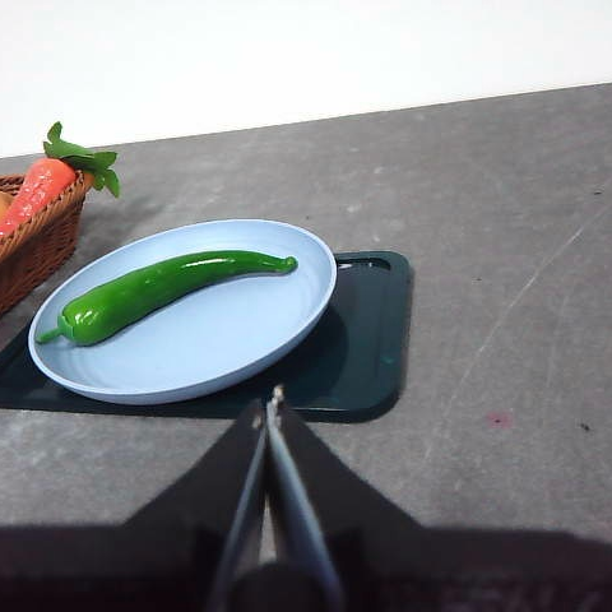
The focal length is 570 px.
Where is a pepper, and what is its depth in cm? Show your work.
Pixel: (163, 291)
Edge pixels: (38, 335), (262, 252)
Span in pixels = √((262 − 38)² + (335 − 252)²) = 239 px
Real span ≈ 15.8 cm
Depth = focal length × real span / span in pixels = 570 × 15.8 / 239 = 37.7 cm
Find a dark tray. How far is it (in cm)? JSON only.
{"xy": [358, 343], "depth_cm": 33.7}
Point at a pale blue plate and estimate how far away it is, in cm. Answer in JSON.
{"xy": [231, 370], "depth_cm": 29.6}
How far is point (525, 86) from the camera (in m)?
0.653
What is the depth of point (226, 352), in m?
0.346
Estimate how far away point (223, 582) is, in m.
0.077
